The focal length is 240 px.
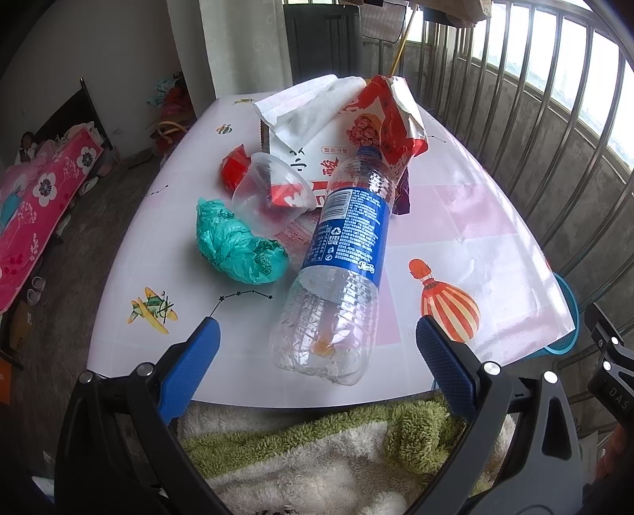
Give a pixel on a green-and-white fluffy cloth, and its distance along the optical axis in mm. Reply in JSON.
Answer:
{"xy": [317, 448], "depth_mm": 139}

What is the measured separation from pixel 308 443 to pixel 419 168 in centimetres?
35.9

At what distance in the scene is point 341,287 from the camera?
0.148 meters

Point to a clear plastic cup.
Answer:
[266,189]

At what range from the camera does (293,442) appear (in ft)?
0.475

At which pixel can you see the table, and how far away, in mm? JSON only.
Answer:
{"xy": [456, 221], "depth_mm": 257}

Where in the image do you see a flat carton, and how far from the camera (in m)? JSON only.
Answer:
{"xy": [313, 158], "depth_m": 0.266}

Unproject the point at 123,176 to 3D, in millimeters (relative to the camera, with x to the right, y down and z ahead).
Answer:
(-1589, -622, 1436)

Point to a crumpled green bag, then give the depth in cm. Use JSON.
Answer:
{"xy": [238, 245], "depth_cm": 20.2}

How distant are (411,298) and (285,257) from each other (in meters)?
0.117

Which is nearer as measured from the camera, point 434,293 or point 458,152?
point 434,293

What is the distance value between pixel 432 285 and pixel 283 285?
14.2 centimetres

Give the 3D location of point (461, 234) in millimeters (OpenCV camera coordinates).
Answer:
(165, -21, 244)

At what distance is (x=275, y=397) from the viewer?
0.164 meters

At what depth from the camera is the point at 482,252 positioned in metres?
0.227

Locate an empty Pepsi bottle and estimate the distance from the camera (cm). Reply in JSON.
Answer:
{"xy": [341, 261], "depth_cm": 15.4}

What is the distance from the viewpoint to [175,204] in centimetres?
31.2

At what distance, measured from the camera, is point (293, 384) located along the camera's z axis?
0.171 meters

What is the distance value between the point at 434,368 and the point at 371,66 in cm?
185.8

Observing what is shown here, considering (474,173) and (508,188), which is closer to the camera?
(474,173)

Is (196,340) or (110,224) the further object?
(110,224)

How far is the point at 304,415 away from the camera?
164 mm

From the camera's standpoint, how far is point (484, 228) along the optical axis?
0.247 meters
